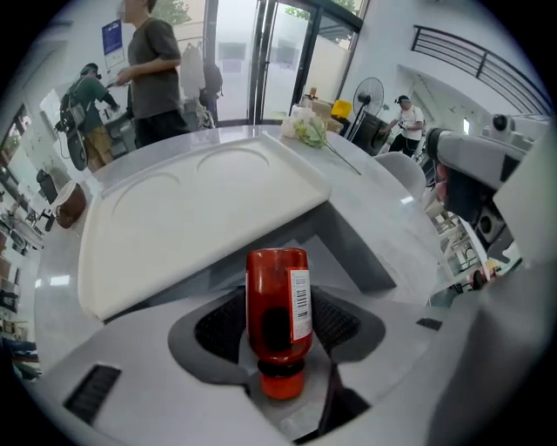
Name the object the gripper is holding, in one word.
Bottle

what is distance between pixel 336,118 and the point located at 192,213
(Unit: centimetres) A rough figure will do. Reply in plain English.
A string stretched from pixel 336,118 to the point located at 192,213 would measure 327 centimeters.

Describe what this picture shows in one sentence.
A gripper holds an upside-down red bottle near a white tray on a table, with a few people, a fan and glass doors in the background.

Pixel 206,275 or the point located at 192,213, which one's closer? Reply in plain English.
Of the point located at 192,213 and pixel 206,275, the lower depth value goes to the point located at 192,213.

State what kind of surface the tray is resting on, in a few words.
A light-coloured tabletop

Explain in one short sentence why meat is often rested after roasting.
Resting lets the meat keep more of its juices when it is cut.

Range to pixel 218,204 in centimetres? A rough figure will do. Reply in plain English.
Measured from the camera, pixel 218,204 is 11 centimeters away.

